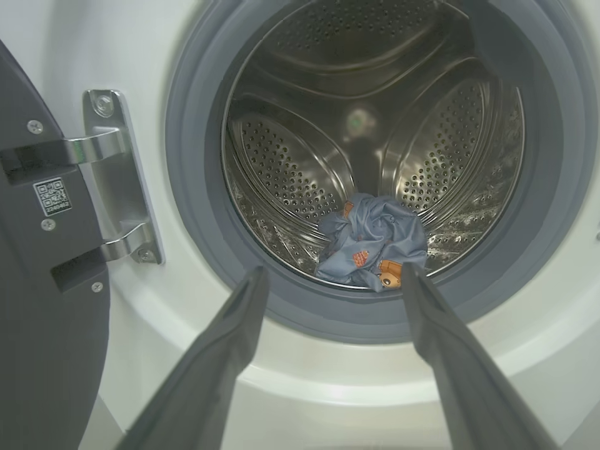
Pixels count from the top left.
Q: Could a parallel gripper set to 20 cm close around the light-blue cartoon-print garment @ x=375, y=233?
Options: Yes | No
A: Yes
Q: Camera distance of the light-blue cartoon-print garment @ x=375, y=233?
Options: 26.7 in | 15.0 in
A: 15.0 in
